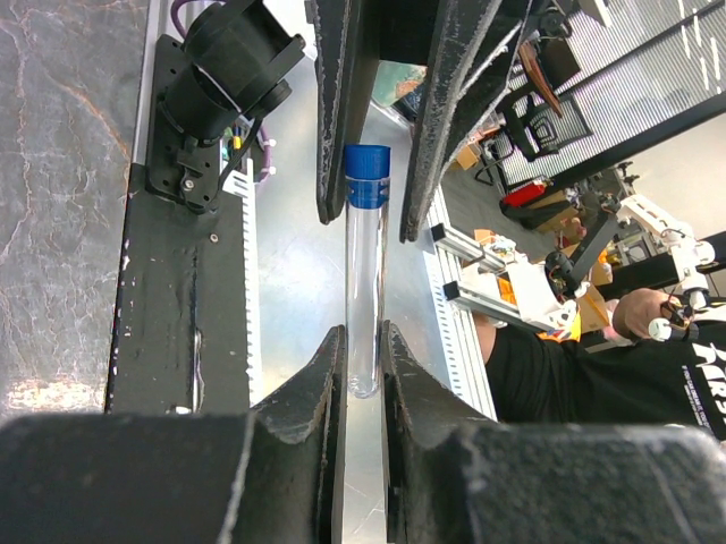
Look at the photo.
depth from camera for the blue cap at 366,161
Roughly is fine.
5in

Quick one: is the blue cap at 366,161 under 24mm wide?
yes

